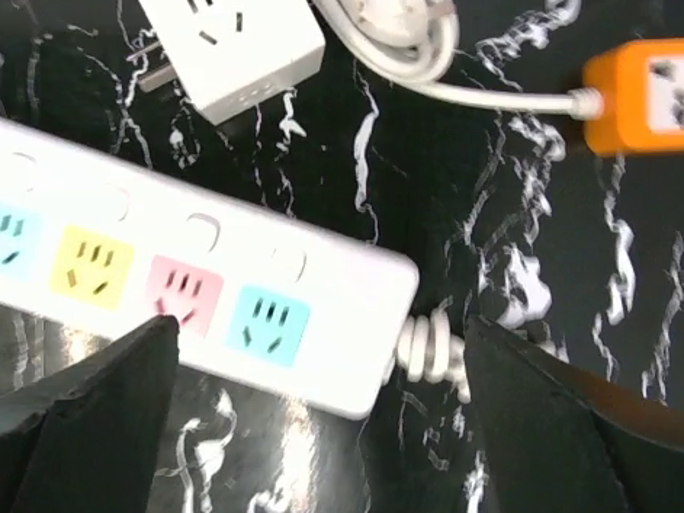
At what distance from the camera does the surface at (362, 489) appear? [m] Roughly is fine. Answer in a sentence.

In this image, the depth of the surface at (362, 489) is roughly 0.31 m.

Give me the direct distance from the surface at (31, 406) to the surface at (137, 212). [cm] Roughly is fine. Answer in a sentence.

The actual distance between the surface at (31, 406) and the surface at (137, 212) is close to 18 cm.

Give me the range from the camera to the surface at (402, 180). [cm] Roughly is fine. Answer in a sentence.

Seen from the camera, the surface at (402, 180) lies at a depth of 29 cm.

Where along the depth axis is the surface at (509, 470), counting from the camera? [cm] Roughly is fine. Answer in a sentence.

The camera sees the surface at (509, 470) at a depth of 12 cm.

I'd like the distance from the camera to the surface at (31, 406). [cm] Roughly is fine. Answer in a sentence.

The distance between the lens and the surface at (31, 406) is 9 cm.

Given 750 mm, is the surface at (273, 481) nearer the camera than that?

Yes.

